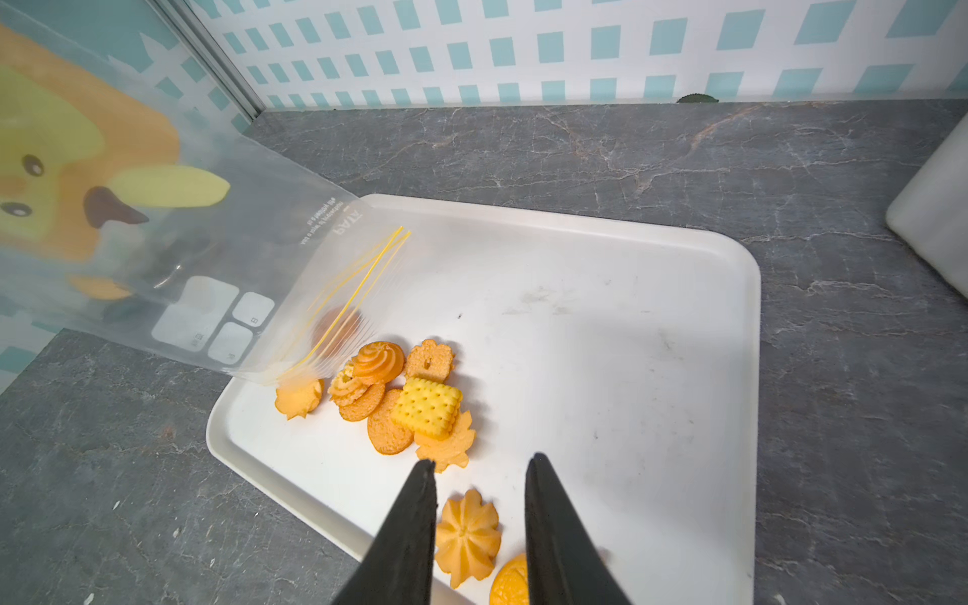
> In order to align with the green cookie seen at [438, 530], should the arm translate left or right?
Not in view.
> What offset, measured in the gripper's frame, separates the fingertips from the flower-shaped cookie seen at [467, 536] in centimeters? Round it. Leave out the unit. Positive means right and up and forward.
[-1, -12, 6]
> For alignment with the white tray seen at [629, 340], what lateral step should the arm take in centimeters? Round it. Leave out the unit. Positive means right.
11
